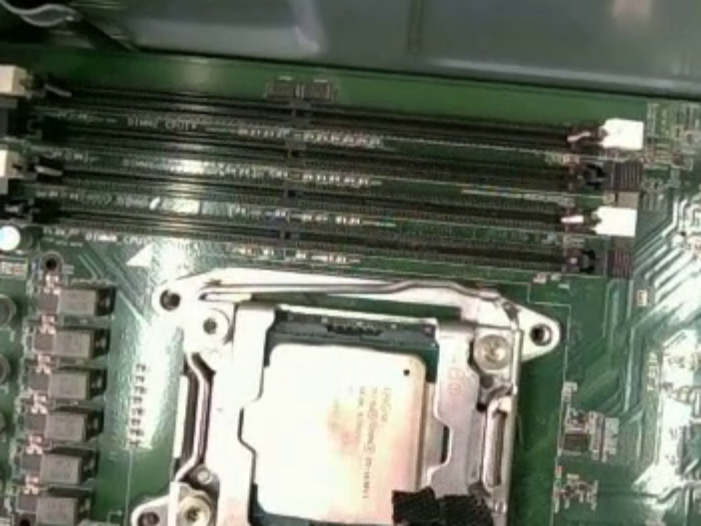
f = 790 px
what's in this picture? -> it's a close view of a green computer motherboard with a processor sitting in a metal socket frame and a row of long dark memory slots above it.
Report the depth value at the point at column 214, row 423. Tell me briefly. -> Maybe 198 millimeters.
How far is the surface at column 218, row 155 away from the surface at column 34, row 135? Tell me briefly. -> Roughly 44 millimeters.
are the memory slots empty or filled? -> they look empty
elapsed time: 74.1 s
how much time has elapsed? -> 74.1 seconds have elapsed.
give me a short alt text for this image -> close-up of a green circuit board with a chip in its socket.
